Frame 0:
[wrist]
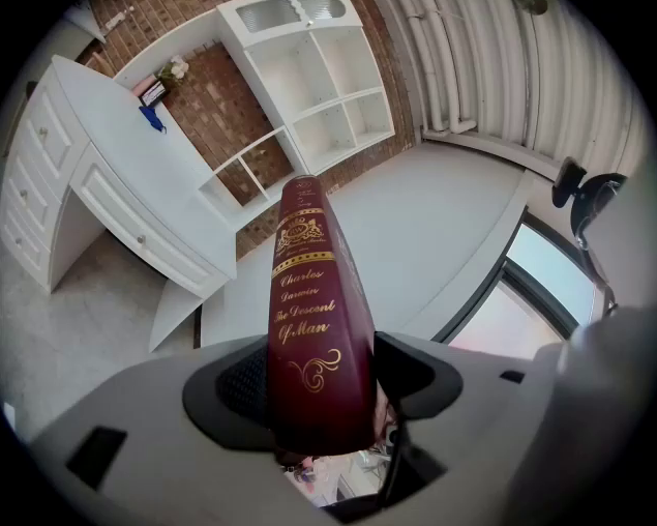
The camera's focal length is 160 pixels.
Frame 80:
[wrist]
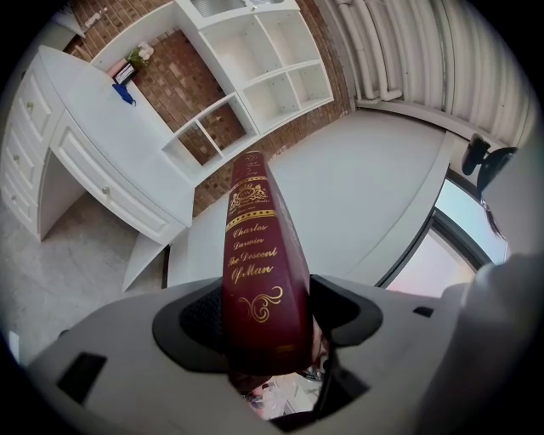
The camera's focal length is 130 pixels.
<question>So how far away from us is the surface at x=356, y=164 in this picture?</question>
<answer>653 mm.</answer>
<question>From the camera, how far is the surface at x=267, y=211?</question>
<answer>99 mm.</answer>
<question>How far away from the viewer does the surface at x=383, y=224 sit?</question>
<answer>420 mm.</answer>
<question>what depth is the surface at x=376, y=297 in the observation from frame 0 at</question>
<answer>556 mm.</answer>
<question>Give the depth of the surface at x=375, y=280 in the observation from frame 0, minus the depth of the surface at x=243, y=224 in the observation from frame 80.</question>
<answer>505 mm.</answer>
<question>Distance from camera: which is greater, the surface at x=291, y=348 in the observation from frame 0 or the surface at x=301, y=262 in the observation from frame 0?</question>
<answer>The surface at x=301, y=262 in the observation from frame 0.</answer>
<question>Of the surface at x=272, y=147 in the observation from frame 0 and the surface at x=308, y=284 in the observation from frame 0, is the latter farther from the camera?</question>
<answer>No.</answer>
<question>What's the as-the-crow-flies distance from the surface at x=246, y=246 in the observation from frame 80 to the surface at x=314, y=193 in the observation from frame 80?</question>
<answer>650 mm.</answer>
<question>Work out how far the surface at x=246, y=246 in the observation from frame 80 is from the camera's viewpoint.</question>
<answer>83 mm.</answer>
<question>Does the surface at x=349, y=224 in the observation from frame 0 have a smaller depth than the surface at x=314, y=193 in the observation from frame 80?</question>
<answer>No.</answer>
